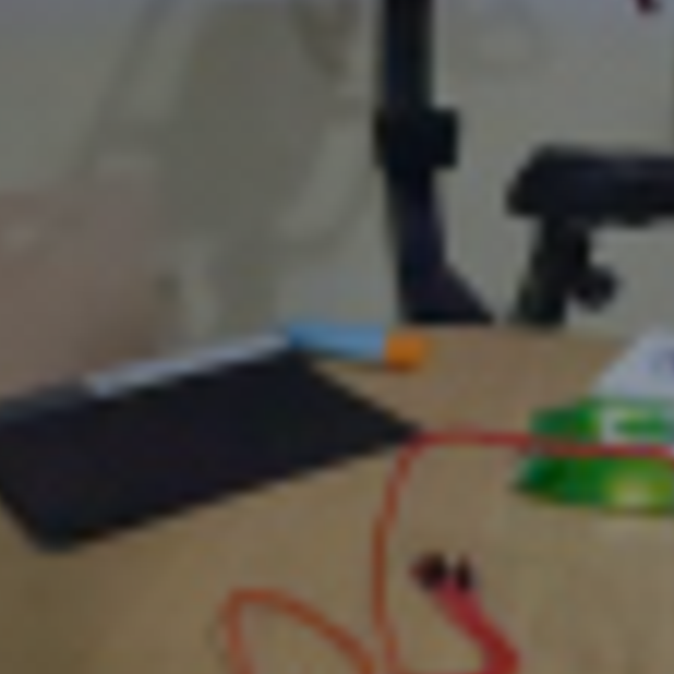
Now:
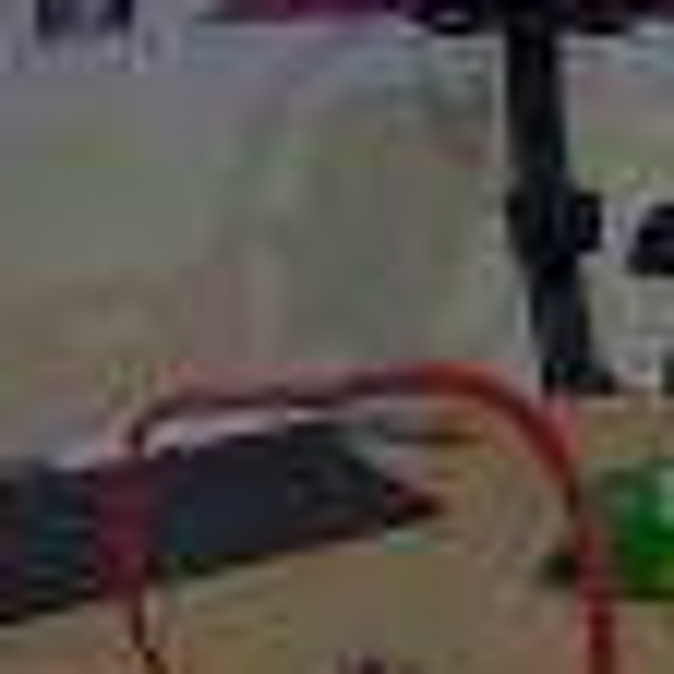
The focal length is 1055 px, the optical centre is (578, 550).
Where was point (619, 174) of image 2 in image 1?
[471, 94]
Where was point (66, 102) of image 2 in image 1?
out of view
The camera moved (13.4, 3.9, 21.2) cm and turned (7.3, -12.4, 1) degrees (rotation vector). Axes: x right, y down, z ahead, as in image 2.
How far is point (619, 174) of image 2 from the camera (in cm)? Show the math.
Same point in image 1: (471, 94)
Lens distortion: too large to triangulate
Estimated depth ≈ 210.3 cm
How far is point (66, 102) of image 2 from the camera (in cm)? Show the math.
Same point in image 1: out of view, so can't triangulate
Estimated depth ≈ 168.6 cm
